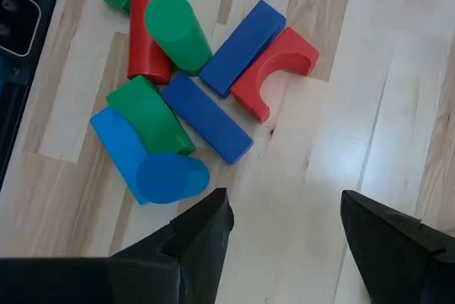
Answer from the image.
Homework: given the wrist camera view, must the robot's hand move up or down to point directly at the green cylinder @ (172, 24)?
Up.
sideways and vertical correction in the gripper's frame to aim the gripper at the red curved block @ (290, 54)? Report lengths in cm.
0.8 centimeters to the right, then 5.4 centimeters up.
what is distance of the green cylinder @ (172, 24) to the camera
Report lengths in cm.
~15.8 centimeters.
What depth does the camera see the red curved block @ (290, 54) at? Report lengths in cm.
~18.9 centimeters.
